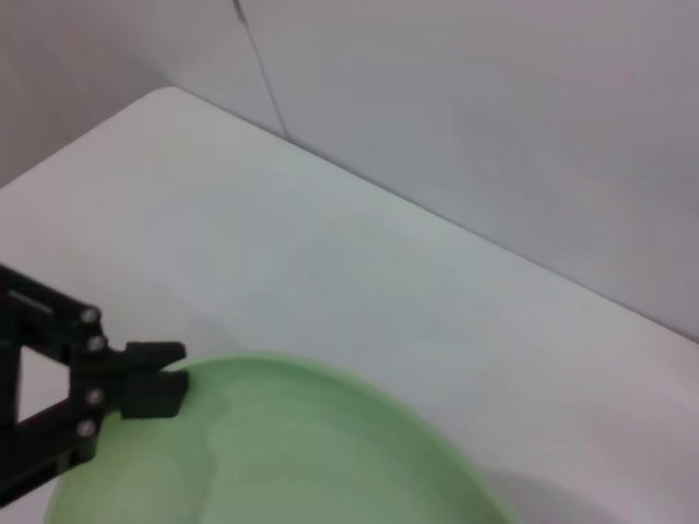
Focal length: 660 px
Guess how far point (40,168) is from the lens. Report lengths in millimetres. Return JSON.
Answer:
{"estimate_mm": 683}
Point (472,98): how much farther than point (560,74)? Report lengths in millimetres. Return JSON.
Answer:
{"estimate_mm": 59}
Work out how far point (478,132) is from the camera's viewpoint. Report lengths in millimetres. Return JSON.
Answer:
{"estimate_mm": 414}
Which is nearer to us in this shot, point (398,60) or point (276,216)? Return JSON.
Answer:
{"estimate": "point (398,60)"}
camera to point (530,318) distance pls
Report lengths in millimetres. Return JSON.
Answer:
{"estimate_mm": 434}
